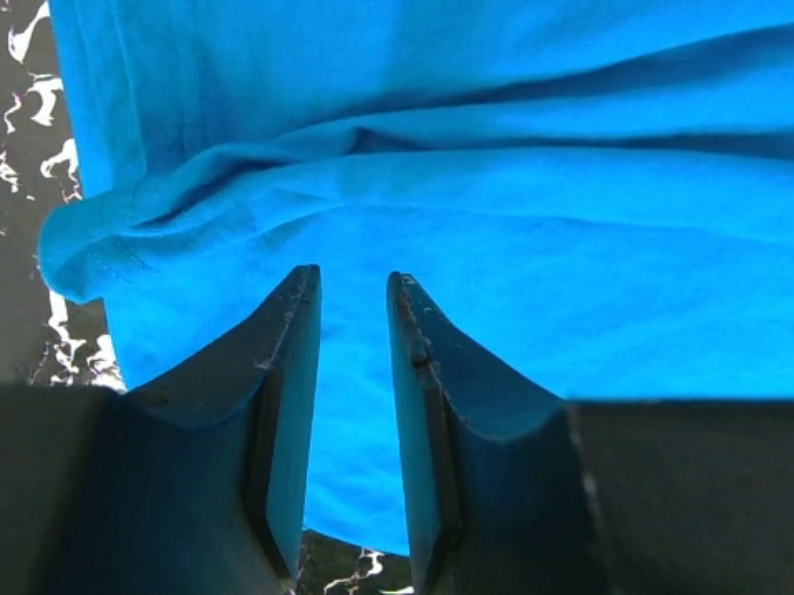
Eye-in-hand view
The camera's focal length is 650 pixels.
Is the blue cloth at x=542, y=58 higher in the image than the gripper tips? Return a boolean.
true
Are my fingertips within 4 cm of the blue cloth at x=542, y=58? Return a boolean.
false
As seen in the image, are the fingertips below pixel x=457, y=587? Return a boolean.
false
